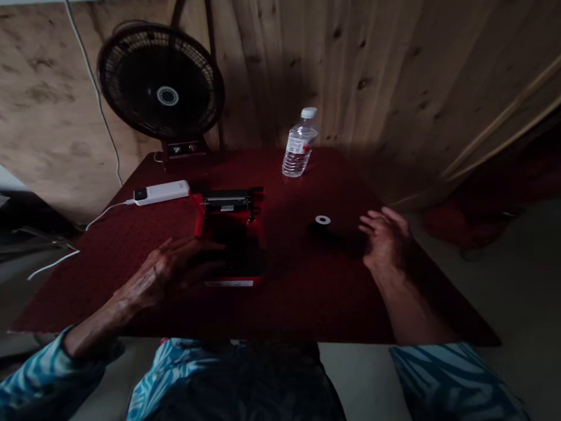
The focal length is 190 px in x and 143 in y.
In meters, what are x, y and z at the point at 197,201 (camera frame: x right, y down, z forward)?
(-0.133, -0.018, 0.281)

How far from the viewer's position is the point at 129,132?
26.69 inches

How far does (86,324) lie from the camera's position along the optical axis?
6.61 inches

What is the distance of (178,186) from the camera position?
0.46 m

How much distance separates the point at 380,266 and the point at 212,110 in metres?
0.65

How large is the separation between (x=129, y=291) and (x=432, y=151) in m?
1.40

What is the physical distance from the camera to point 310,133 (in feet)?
1.57

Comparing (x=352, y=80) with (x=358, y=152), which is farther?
(x=358, y=152)

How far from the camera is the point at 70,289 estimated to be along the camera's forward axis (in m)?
0.26

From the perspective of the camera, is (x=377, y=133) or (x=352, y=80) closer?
(x=352, y=80)

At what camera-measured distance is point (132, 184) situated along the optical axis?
48.7 cm

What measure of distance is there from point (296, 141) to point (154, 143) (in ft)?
2.24

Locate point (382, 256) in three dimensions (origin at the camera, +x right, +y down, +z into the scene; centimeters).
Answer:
(15.4, 9.7, 34.8)

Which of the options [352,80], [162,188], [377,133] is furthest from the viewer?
[377,133]

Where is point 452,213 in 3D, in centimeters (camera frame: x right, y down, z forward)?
(99.3, 2.1, 142.1)

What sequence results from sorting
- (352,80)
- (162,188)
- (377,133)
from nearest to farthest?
1. (162,188)
2. (352,80)
3. (377,133)

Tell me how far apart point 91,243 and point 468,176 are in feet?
5.97

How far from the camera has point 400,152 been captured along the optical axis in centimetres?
107.4

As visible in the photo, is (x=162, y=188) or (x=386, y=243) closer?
(x=386, y=243)

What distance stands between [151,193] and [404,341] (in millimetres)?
590

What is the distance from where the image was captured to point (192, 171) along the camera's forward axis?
56.2 centimetres

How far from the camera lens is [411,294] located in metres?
0.32

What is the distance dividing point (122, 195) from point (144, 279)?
1.437ft
